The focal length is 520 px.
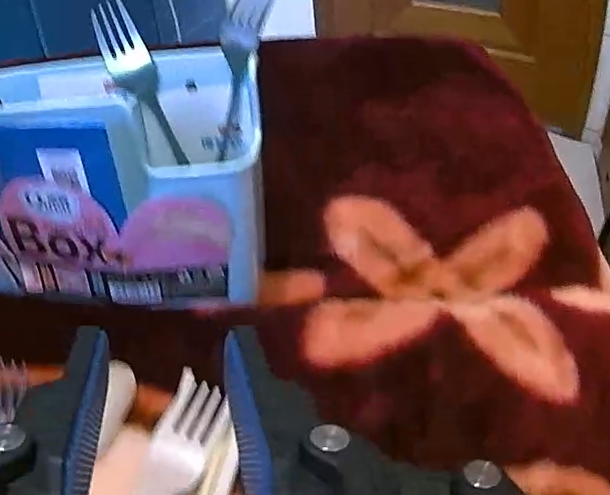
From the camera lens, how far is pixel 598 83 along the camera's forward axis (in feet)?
4.098

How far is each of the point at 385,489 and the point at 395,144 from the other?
30.1 cm

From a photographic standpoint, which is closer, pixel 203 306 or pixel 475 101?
pixel 203 306

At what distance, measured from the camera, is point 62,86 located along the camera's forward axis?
0.250 m

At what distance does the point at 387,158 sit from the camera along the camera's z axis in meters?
0.339

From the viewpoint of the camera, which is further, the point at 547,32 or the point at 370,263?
the point at 547,32

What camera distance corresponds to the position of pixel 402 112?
0.380 meters

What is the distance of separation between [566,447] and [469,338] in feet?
0.240

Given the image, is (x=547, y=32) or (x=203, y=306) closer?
(x=203, y=306)

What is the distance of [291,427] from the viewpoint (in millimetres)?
89

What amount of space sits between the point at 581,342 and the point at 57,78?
31.1 cm

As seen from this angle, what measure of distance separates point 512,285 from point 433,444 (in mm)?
114

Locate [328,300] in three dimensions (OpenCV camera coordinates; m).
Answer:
(0.013, 0.028, 0.277)

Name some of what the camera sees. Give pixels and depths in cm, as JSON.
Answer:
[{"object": "dark red floral blanket", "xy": [456, 166], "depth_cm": 33.1}]

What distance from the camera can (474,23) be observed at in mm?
1287

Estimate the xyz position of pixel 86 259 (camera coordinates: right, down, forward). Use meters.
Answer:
(-0.104, 0.007, 0.233)

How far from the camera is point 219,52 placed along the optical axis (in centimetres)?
24.1

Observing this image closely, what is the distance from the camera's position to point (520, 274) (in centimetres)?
28.1
